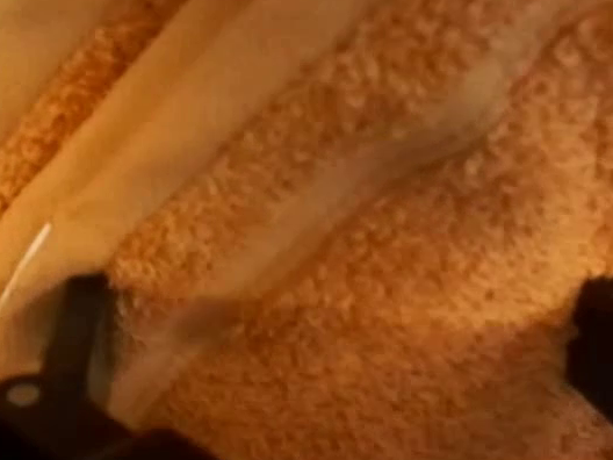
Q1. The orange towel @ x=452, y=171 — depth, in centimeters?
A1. 14.3 cm, roughly.

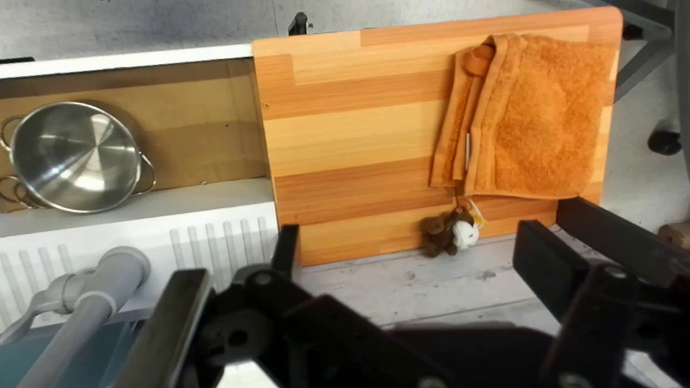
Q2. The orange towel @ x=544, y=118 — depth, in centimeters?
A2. 42.5 cm, roughly.

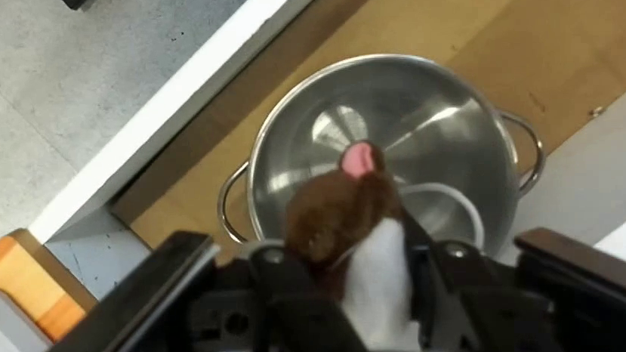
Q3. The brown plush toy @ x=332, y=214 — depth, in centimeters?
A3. 14.8 cm, roughly.

